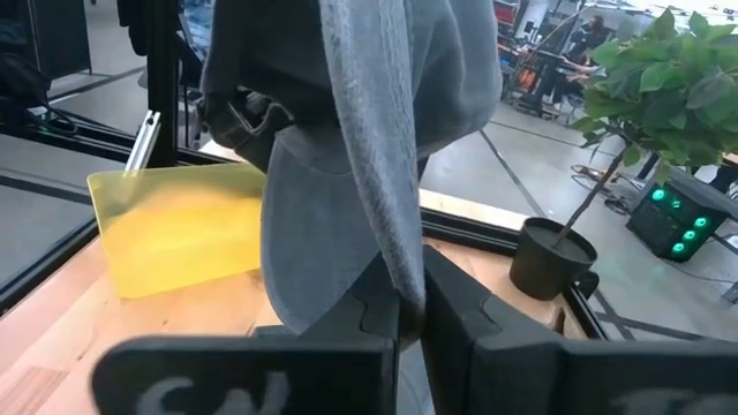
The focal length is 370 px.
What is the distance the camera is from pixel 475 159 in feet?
11.967

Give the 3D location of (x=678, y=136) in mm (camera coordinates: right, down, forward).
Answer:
(356, -81, 424)

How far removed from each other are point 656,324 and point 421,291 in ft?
9.601

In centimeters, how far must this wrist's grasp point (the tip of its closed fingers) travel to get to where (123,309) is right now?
41.7

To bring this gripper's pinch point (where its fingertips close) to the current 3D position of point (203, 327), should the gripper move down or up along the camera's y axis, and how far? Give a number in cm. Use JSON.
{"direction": "down", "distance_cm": 11.5}

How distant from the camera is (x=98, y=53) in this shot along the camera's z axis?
2981mm

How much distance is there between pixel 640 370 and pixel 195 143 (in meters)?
0.759

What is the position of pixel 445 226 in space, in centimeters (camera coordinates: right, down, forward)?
(14.9, 3.7, 72.0)

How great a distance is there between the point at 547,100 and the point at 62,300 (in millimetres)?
5126

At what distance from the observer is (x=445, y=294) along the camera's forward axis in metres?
0.075

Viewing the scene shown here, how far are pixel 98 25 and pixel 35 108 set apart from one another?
3.519 meters

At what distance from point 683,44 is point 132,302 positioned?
0.674 meters

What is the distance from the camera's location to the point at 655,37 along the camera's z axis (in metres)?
0.430

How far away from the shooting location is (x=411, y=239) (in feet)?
0.280

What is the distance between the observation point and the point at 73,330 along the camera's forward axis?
37.1cm

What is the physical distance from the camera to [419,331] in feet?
0.280

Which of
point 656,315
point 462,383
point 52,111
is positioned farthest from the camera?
point 656,315

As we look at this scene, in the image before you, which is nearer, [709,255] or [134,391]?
[134,391]

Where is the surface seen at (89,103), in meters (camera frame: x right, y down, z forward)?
(-1.758, -0.657, 2.342)

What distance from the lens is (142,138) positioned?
58.1 cm

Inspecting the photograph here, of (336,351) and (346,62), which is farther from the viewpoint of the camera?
(346,62)

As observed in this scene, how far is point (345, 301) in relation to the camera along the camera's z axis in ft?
0.235

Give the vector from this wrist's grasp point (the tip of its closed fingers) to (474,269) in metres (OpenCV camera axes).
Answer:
(0.174, 0.088, 0.537)

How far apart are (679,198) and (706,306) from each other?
0.883 m

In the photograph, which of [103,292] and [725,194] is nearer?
[103,292]

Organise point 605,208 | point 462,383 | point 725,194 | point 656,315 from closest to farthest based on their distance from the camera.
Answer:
point 462,383, point 656,315, point 725,194, point 605,208

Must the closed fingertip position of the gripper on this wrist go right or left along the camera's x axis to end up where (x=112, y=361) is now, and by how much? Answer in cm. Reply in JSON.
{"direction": "left", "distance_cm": 3.4}
